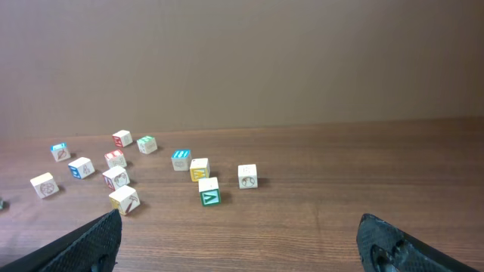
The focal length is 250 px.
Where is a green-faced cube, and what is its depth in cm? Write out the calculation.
Position in the image: (209, 191)
Edges: (207, 178), (211, 204)
Apparent span = √((211 - 207)² + (204 - 178)²) = 26 px
Physical span ≈ 4.0 cm
Distance from the camera = focal length · physical span / apparent span = 250 · 4.0 / 26 = 38.5 cm
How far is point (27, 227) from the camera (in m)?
0.372
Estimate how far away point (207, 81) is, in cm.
58.9
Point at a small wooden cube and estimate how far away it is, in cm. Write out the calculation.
Position in the image: (125, 199)
Edges: (112, 207), (136, 193)
Apparent span = √((136 - 112)² + (207 - 193)²) = 28 px
Physical span ≈ 4.1 cm
Distance from the camera = focal length · physical span / apparent span = 250 · 4.1 / 28 = 36.6 cm
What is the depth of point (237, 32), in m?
0.535
